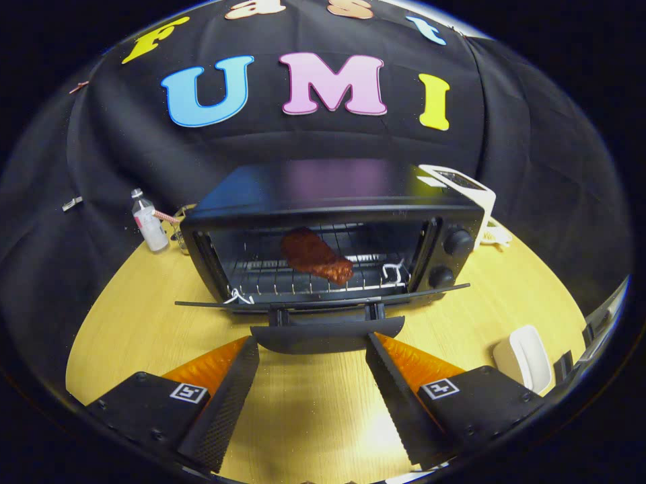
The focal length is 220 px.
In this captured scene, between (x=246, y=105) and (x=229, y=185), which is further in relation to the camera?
(x=246, y=105)

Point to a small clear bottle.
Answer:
[149, 222]

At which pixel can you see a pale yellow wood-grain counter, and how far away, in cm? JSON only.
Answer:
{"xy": [140, 316], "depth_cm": 27.8}

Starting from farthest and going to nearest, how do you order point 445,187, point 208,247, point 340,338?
point 445,187
point 208,247
point 340,338

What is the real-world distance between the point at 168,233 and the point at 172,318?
0.361 metres

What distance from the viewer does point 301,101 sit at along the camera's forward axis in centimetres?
58.0

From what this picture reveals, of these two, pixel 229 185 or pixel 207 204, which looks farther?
pixel 229 185

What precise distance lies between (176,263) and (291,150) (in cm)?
53.1

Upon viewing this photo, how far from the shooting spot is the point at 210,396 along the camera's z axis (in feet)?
0.202

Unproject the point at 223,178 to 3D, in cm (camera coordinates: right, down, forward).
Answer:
(-33.4, -25.2, 66.4)

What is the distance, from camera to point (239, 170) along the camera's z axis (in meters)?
0.334

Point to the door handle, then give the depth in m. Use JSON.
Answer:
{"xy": [326, 335], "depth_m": 0.141}

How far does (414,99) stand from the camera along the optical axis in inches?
24.18

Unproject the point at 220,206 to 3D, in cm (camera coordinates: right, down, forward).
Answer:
(-10.5, -4.4, 20.6)

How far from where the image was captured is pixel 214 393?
65 mm

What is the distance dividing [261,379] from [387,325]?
18.6 centimetres

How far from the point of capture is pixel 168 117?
478mm

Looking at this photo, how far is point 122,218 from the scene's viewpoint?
0.580 metres

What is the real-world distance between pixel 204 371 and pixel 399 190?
10.08 inches

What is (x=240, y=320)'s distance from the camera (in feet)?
0.959
